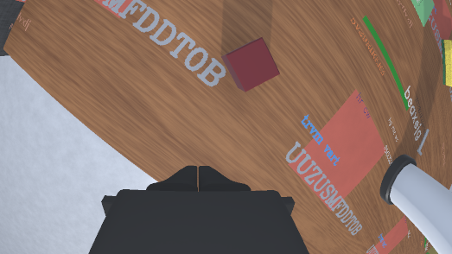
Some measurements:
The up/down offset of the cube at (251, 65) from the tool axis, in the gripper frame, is 6.7 cm up.
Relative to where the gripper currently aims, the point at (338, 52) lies 15.6 cm right and 9.3 cm up.
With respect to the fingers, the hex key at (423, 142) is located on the right.
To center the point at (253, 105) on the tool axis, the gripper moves 5.6 cm right and 2.6 cm up.
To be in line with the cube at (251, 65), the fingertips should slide 4.3 cm right.
